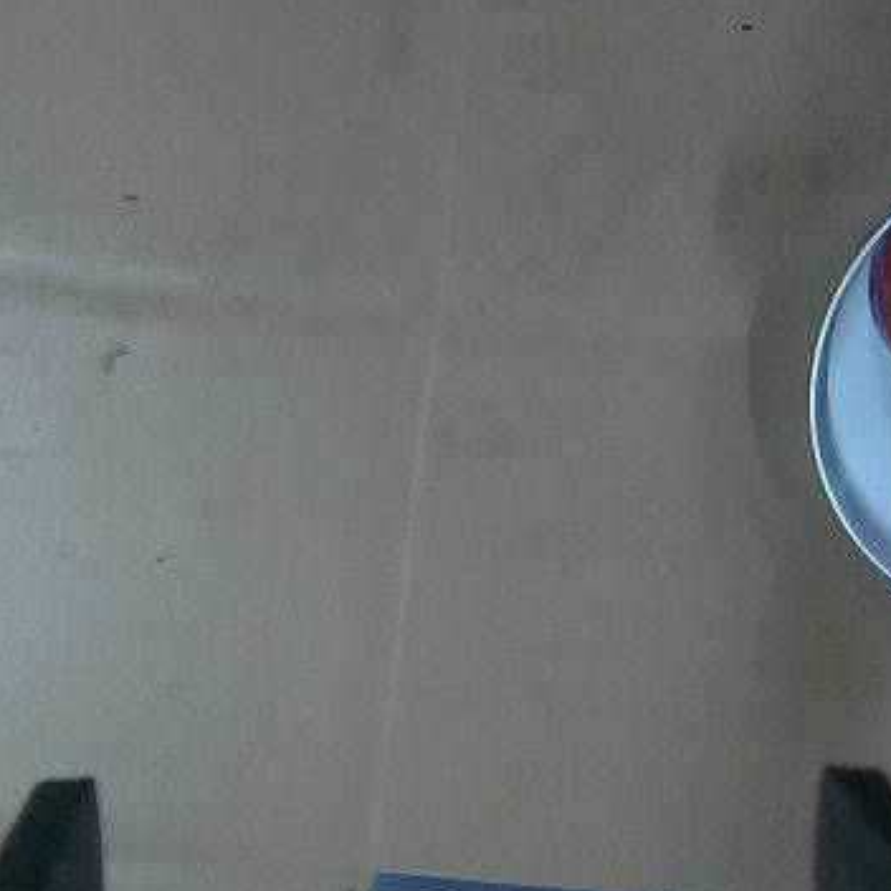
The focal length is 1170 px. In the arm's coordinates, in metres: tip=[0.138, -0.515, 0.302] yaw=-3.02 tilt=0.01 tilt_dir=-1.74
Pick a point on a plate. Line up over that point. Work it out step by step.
Plate: pixel (851, 454)
Going straight down, the gripper lands at: (395, 464)
Gap right in the image ~ 0.179 m
Gap up in the image ~ 0.001 m
Image right, in the arm's axes = (cos(yaw), sin(yaw)) = (cos(-3.02), sin(-3.02)) = (-0.993, -0.121)
Image up, in the arm's axes = (-sin(yaw), cos(yaw)) = (0.121, -0.993)
Move = gap right * image right + gap up * image up = 0.179 * (-0.993, -0.121) + 0.001 * (0.121, -0.993) = (-0.178, -0.023) m
Target = tip + move = (0.138, -0.515) + (-0.178, -0.023) = (-0.040, -0.538) m
Length of the move = sqrt((-0.178)**2 + (-0.023)**2) = 0.179 m
Lined up before moving (within 0.02 m)? 0.179 >= 0.02, so no
